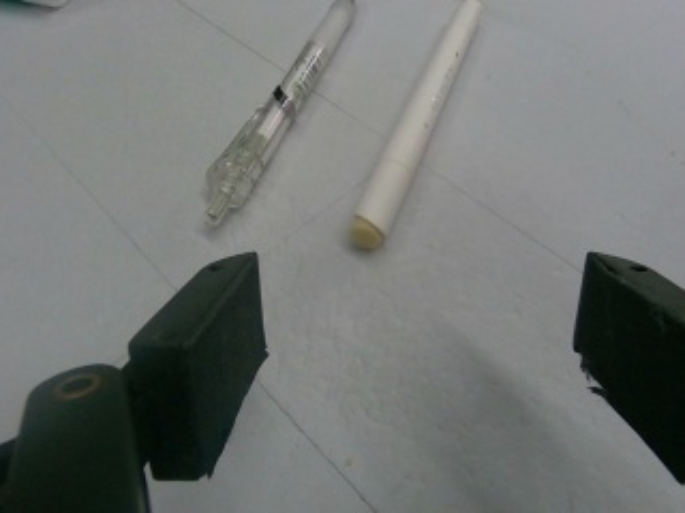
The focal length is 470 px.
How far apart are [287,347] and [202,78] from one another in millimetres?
130

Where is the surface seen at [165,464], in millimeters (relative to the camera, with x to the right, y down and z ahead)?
(-26, 31, 70)

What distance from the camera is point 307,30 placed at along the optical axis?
8.67 inches

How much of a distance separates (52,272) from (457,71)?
6.56 inches

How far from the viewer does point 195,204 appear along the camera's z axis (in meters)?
0.163

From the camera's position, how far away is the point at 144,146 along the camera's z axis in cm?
18.0

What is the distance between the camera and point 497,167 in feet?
0.553

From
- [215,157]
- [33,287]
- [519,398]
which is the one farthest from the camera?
[215,157]

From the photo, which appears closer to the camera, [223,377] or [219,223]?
[223,377]

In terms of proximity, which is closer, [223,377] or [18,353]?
[223,377]

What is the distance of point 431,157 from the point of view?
0.172m

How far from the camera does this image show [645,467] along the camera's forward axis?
0.111 meters

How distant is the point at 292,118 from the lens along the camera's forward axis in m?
0.182

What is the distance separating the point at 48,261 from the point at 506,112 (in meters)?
0.173

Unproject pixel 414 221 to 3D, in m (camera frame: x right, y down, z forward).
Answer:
(0.024, -0.012, 0.156)

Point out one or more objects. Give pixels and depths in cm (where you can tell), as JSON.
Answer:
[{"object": "white marker", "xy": [412, 129], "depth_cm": 16.8}, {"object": "clear pen", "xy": [275, 105]}]

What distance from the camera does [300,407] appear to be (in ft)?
0.406

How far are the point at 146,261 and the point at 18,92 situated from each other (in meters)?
0.109
